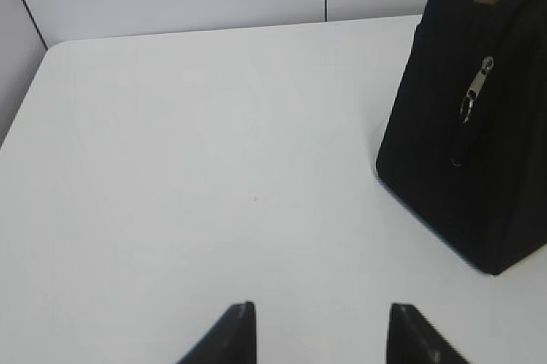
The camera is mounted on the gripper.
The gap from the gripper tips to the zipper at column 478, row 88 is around 11.4 inches.
